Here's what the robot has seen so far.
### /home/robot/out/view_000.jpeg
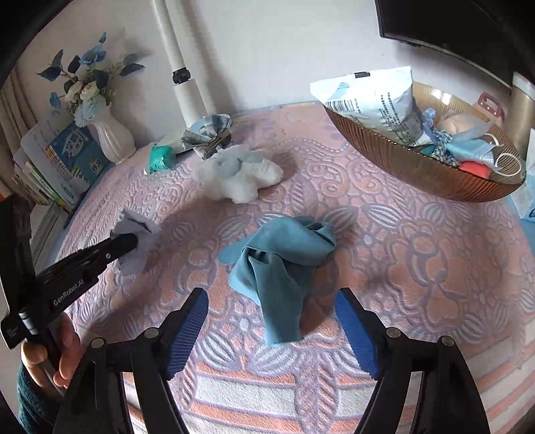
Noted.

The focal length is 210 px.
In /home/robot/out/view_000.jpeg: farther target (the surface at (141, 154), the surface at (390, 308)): the surface at (141, 154)
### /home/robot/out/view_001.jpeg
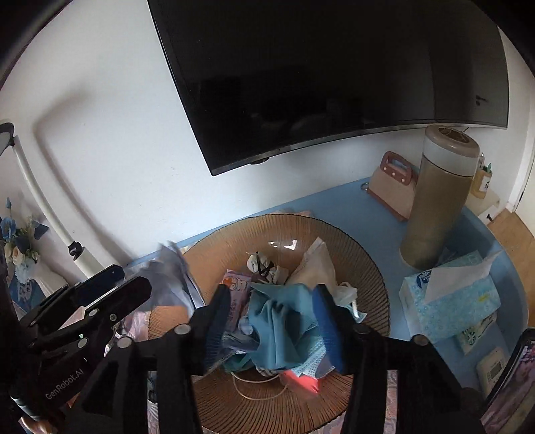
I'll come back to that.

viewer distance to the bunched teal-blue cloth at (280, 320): 7.3 inches
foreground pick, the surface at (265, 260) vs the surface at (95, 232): the surface at (265, 260)
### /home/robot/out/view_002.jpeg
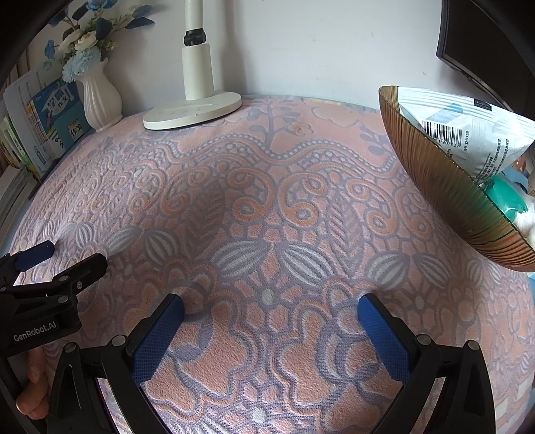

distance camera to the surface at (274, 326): 4.0 inches
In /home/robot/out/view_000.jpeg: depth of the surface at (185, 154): 12.1 inches
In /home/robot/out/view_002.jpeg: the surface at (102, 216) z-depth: 5.8 inches
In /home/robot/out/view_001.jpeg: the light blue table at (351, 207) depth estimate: 14.6 inches
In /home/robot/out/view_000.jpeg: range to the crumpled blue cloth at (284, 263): 5.3 inches
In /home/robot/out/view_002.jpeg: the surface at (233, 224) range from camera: 5.4 inches
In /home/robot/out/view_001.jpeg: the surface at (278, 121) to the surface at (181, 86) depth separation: 2.1 inches
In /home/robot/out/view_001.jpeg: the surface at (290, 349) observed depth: 6.5 inches
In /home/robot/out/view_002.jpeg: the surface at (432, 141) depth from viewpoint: 3.2 inches
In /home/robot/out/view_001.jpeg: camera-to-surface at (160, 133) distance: 10.6 inches
